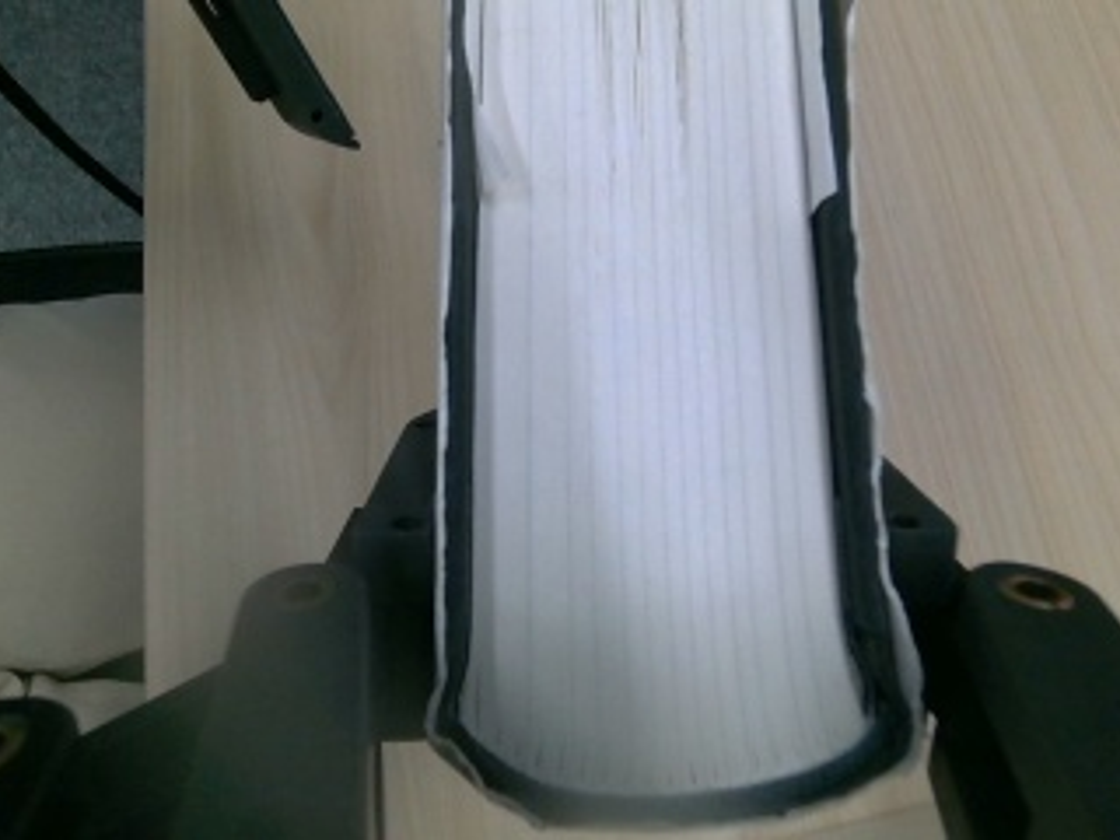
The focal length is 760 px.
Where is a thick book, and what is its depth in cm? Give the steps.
Pixel: (680, 670)
Endpoints: (442, 413), (869, 413)
Size in pixels = 869 − 442 = 427 px
Real size ≈ 4.4 cm
Depth = focal length × real size / size in pixels = 760 × 4.4 / 427 = 7.8 cm
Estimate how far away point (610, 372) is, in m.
0.080
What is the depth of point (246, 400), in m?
0.284
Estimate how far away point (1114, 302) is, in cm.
29.8
